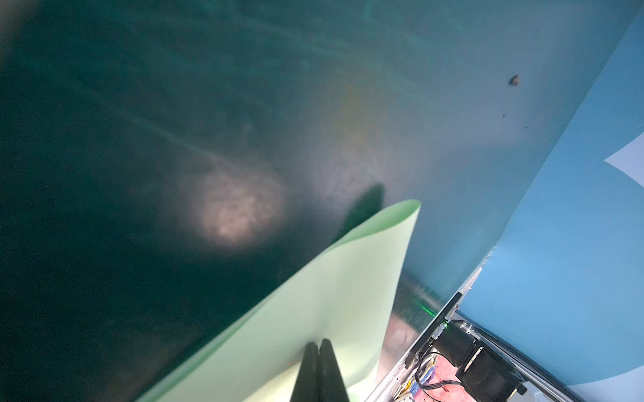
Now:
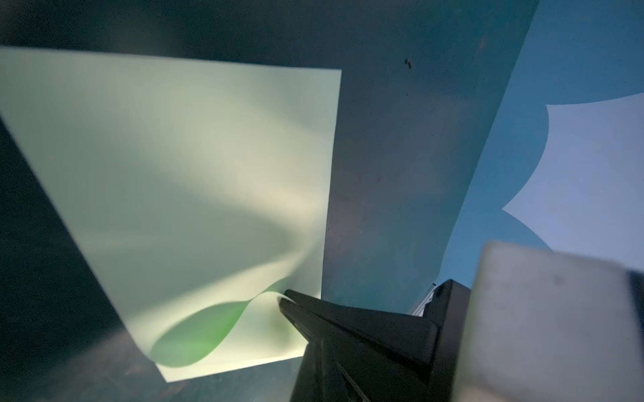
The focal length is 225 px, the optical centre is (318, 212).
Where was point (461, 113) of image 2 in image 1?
[573, 76]
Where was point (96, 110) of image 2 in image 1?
[201, 379]
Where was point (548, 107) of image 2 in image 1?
out of view
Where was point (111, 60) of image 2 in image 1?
[205, 347]
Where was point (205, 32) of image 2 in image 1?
[281, 262]
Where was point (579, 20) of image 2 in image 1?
out of view
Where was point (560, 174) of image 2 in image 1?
out of view
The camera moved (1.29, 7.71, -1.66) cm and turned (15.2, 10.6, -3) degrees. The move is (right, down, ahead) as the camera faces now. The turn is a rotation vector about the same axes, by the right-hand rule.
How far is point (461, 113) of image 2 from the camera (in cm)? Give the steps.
Match in image 1: (573, 76)
Lens distortion: small, but non-square pixels can throw off triangulation
Depth by eye ≈ 29.2 cm
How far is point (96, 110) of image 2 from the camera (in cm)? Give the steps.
Match in image 1: (201, 379)
Lens distortion: small, but non-square pixels can throw off triangulation
Depth by eye ≈ 5.7 cm
